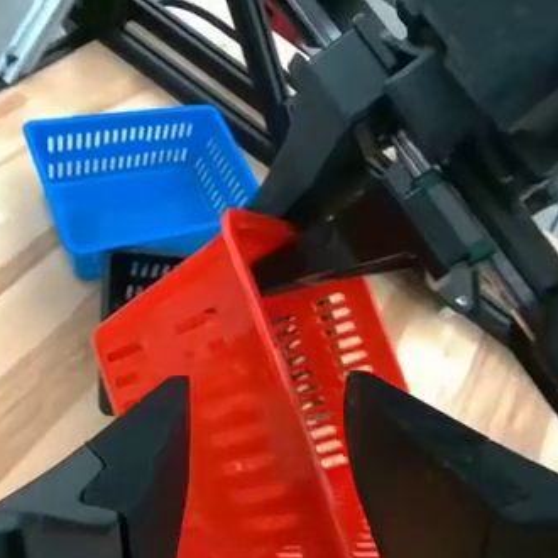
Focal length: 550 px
Query: How far does the TCP still need to travel forward to reach the level of the black basket at pixel <134, 268>?
Result: Around 25.1 cm.
Query: How far does the TCP still need to travel forward to reach the level of the blue basket at pixel <146, 173>?
Result: Around 37.0 cm.
Query: Across and up/down, how far is the red basket at pixel <278, 547> from where the TCP is pointing?
Result: 0.5 cm to the right, 4.4 cm down.
Query: What's the horizontal offset of the black basket at pixel <134, 268> from the tool tip in this view?
Result: 6.3 cm to the left.
Query: Operator question: is the blue basket at pixel <146, 173> on the right of the gripper? Return a boolean.
Result: False
